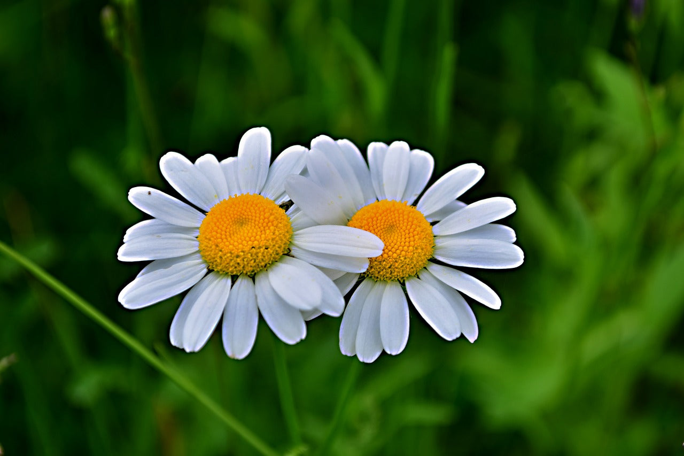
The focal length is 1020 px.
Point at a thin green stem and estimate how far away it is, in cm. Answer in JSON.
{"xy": [285, 392], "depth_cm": 22.4}
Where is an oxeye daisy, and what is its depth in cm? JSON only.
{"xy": [235, 248], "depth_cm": 20.9}
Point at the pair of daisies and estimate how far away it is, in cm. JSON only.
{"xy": [315, 245], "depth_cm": 20.7}
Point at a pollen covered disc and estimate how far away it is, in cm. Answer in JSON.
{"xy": [244, 234], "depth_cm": 20.8}
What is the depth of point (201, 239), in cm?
21.4
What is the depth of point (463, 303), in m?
0.21
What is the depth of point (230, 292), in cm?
20.6
